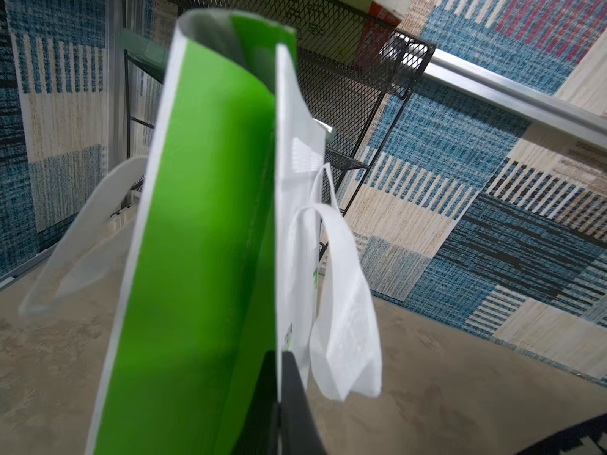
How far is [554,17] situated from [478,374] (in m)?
0.52

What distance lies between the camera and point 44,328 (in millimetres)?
263

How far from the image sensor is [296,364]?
0.283 feet

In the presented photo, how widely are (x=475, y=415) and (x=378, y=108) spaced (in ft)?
1.51

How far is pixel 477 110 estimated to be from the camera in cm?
41.6

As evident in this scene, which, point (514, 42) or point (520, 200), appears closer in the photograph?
point (514, 42)

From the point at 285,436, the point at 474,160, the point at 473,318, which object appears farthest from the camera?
the point at 473,318

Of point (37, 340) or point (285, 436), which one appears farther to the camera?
point (37, 340)

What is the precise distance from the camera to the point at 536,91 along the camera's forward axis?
369mm

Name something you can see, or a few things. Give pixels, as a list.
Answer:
- green side panel (198,236)

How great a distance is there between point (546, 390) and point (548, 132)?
0.44 meters

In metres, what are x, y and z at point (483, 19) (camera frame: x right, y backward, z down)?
(0.243, -0.361, -0.265)

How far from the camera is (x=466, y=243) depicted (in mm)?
520

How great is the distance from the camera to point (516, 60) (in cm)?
38.1

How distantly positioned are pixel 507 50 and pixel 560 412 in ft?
1.84

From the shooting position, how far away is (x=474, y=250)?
52.5cm

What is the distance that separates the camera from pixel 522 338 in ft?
1.97

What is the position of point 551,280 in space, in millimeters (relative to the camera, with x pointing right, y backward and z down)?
(476, -539, 96)
